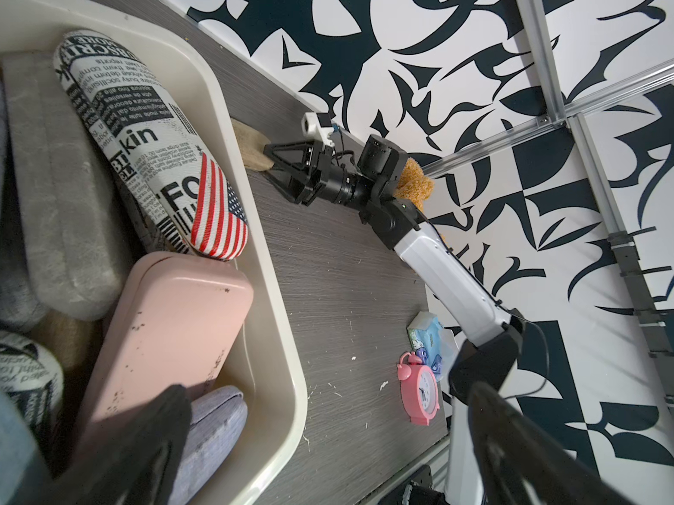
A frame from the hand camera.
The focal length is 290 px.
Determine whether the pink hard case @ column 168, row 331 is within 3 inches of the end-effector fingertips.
No
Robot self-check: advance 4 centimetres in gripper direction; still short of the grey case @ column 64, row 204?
Yes
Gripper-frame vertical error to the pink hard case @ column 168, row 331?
The up/down offset of the pink hard case @ column 168, row 331 from the tool axis, in the gripper's own frame, is 3.1 centimetres down.
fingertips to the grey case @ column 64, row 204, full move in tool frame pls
In the end effector's own frame, reaching the grey case @ column 64, row 204 takes a move of 14.0 centimetres to the left, 3.3 centimetres up and 8.6 centimetres forward.
